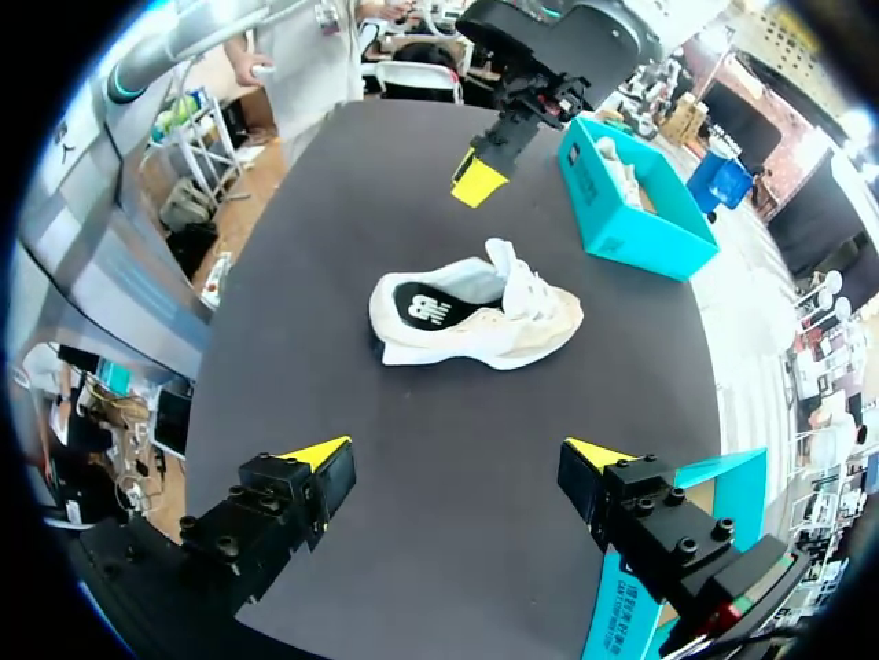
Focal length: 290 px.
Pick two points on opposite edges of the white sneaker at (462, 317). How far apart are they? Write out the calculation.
Actual size ≈ 22.0 cm
Edge pixels: (384, 344), (551, 287)
Apparent size = √((551 − 384)² + (344 − 287)²) = 176 px
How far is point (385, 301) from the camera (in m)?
0.293
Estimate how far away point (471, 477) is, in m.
0.333
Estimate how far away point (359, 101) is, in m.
0.663
